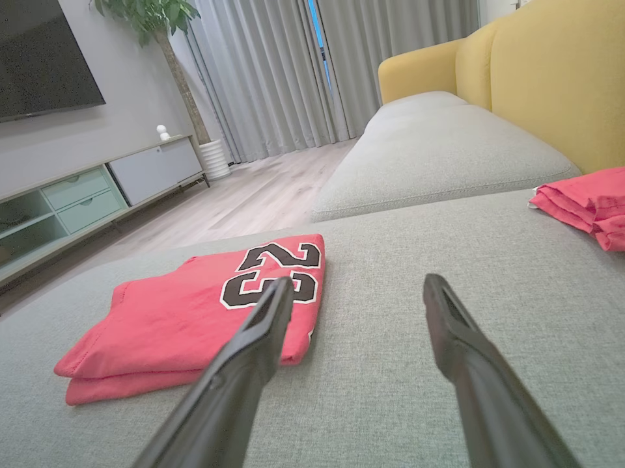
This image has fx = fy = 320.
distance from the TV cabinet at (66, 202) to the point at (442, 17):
3.4 m
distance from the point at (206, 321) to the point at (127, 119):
3.2 m
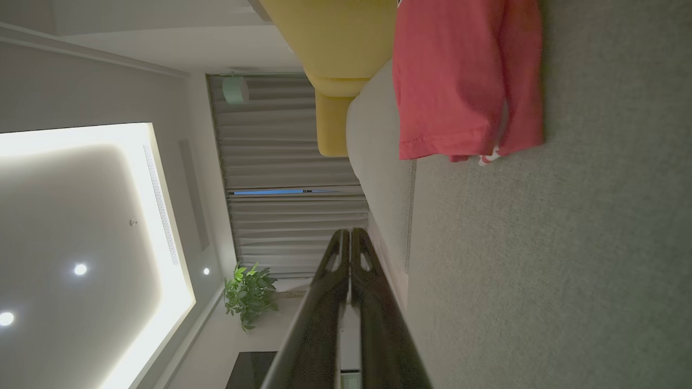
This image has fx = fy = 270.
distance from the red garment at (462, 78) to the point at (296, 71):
3.6 m
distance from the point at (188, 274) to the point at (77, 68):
2.4 m
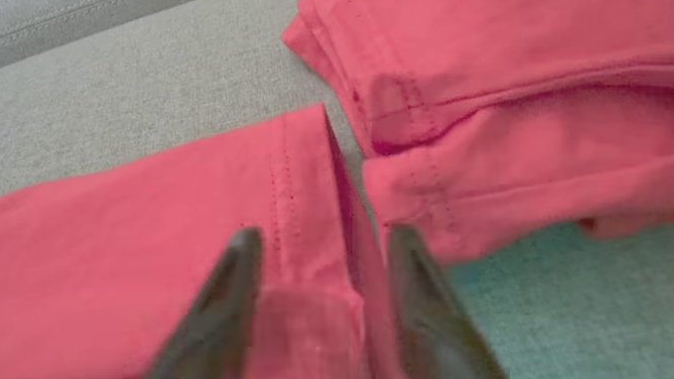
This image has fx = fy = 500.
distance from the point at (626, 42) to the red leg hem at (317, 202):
0.1 m
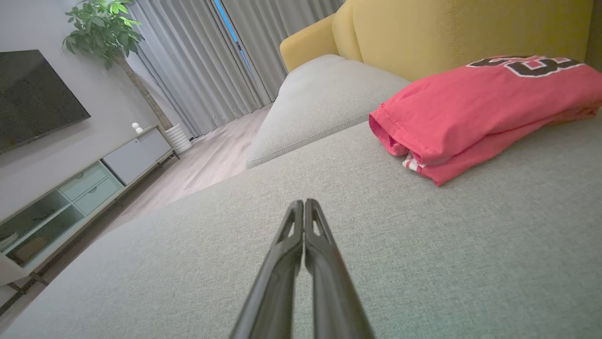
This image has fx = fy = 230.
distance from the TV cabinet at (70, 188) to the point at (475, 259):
2.5 m
